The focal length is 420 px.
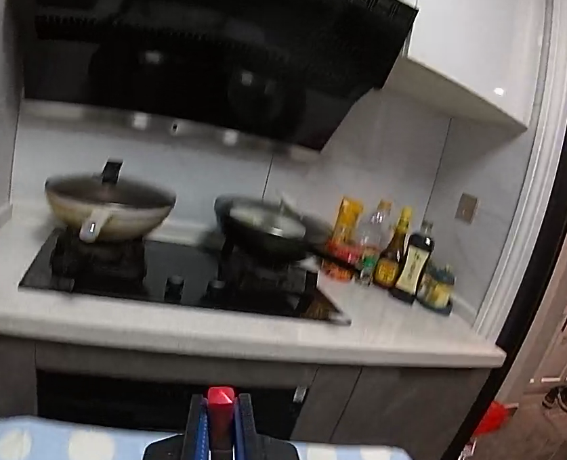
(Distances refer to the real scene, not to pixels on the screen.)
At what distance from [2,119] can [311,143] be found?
881 millimetres

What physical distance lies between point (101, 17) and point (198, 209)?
26.57 inches

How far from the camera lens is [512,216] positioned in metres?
1.17

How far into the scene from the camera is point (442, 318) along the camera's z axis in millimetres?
1250

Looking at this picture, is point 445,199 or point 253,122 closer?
point 253,122

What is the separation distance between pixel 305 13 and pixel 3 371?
0.99 meters

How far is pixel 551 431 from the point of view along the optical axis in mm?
2274

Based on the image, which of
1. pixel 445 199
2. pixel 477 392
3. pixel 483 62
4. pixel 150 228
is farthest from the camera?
pixel 445 199

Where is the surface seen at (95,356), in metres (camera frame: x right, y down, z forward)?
(-0.351, 0.233, 0.701)

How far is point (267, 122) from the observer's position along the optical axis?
118.3 centimetres

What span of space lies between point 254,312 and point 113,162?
481 millimetres

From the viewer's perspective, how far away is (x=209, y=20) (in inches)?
32.85

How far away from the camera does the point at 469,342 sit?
1.11 metres

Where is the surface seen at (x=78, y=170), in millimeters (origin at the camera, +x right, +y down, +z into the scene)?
(-599, -197, 1132)

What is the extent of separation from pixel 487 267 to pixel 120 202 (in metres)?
1.10

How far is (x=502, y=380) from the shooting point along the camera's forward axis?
1175 mm

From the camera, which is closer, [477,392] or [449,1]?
[449,1]

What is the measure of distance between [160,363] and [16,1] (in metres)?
0.85

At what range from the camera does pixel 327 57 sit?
94.3 cm

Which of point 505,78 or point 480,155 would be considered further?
point 480,155

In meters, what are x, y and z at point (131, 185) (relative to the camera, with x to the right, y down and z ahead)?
(-0.355, -0.113, 0.942)

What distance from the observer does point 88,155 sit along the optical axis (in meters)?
1.13

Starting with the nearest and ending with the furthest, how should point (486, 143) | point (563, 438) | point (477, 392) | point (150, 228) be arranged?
point (150, 228), point (477, 392), point (486, 143), point (563, 438)
